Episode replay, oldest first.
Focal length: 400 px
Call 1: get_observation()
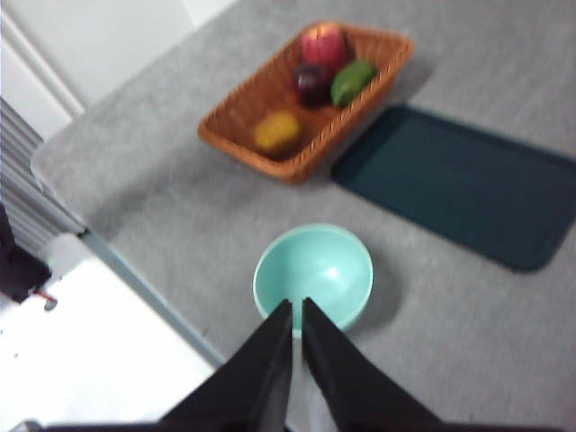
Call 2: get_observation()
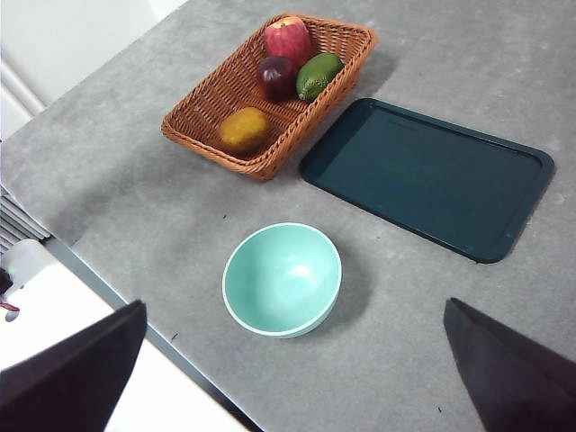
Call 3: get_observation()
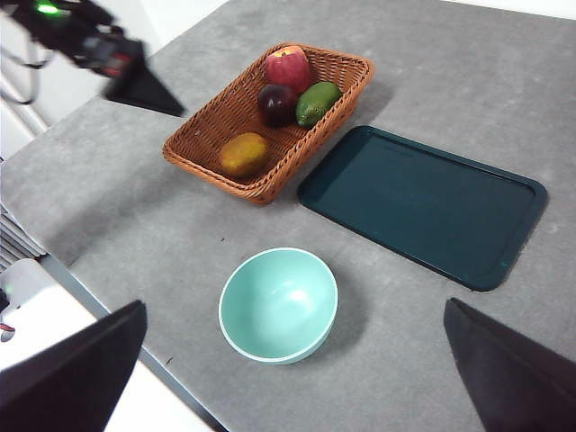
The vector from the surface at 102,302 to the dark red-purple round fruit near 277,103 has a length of 35 centimeters.
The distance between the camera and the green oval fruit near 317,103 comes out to 56 centimeters.
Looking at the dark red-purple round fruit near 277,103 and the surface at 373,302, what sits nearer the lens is the surface at 373,302.
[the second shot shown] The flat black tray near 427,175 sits 48 centimeters from the camera.
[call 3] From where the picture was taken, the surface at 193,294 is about 48 centimeters away.
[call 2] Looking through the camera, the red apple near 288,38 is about 59 centimeters away.
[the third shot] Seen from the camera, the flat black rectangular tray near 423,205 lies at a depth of 49 centimeters.
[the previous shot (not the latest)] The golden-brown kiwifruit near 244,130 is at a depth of 53 centimeters.
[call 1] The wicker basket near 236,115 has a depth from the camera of 59 centimeters.
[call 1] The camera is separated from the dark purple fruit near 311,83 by 56 centimeters.
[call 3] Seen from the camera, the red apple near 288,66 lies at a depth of 60 centimeters.
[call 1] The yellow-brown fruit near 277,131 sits 54 centimeters from the camera.
